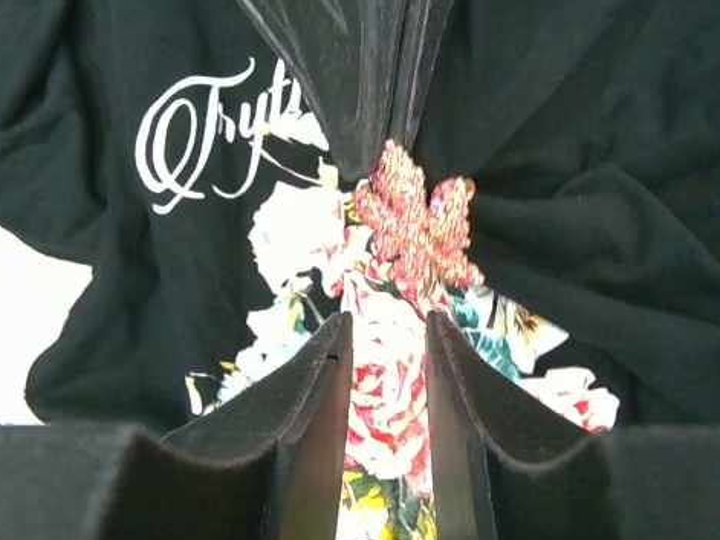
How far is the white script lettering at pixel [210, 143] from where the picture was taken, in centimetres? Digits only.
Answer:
28.6
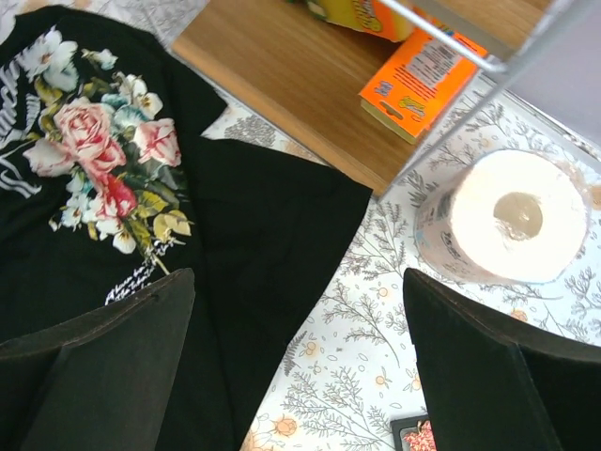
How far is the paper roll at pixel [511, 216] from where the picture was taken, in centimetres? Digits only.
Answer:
29.2
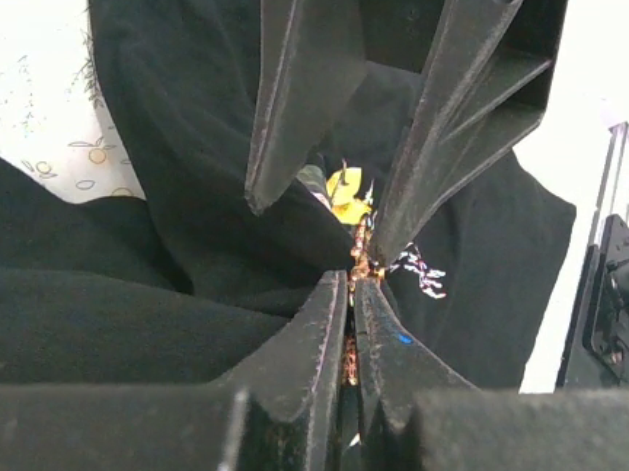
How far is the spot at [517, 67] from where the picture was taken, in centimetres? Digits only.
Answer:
16.2
